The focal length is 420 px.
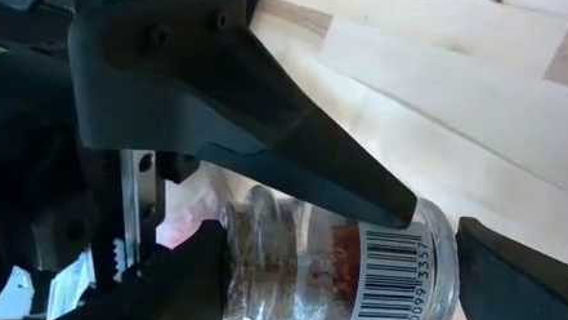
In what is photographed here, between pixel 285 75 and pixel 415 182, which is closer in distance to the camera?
pixel 285 75

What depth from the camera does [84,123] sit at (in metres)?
0.092

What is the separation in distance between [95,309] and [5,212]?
0.072 metres

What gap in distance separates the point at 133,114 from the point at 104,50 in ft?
0.047

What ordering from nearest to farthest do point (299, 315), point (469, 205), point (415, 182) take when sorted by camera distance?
point (299, 315)
point (469, 205)
point (415, 182)

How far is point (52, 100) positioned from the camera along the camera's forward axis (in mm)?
121

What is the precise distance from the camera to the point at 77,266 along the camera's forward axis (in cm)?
13.7

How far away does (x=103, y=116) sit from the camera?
92mm

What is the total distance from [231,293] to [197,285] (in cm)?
1.6

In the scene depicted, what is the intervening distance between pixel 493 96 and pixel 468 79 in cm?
2.3

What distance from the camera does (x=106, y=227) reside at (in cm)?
13.6

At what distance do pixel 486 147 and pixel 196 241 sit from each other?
190 mm

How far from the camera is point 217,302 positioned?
89 millimetres

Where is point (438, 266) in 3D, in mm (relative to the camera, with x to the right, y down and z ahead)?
(36, 25, 95)

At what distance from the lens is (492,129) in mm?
224

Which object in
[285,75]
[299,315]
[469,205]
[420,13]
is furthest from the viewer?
[420,13]

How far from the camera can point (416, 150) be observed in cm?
27.1

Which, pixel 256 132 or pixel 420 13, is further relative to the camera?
pixel 420 13

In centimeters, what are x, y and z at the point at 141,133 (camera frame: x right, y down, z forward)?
(-3.2, -0.6, 9.6)

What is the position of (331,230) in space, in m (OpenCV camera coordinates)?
(0.011, 0.016, 0.096)

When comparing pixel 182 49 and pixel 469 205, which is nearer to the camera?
pixel 182 49

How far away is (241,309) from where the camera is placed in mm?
92

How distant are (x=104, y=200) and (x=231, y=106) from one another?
0.060 meters
